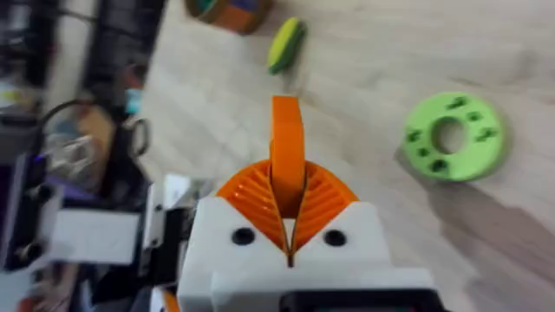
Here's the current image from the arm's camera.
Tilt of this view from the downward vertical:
45°
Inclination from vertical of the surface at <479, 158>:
90°
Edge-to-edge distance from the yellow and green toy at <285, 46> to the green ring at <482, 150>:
221 mm
